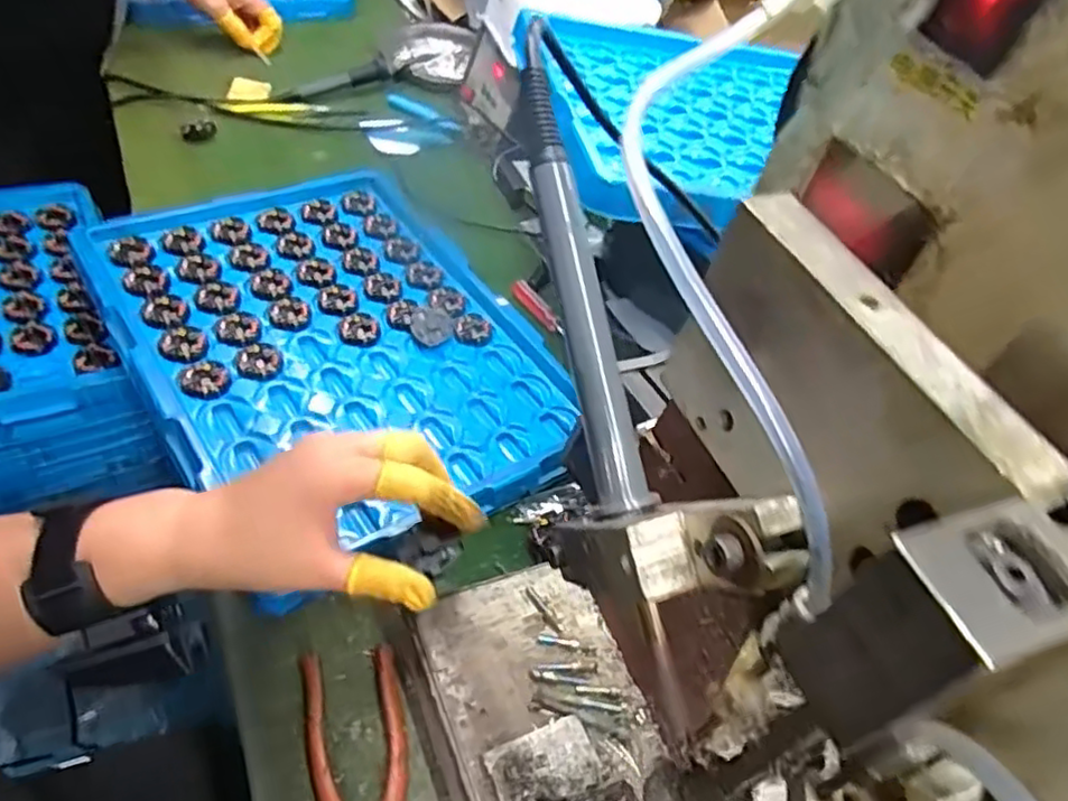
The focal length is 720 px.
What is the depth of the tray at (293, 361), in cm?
55.4
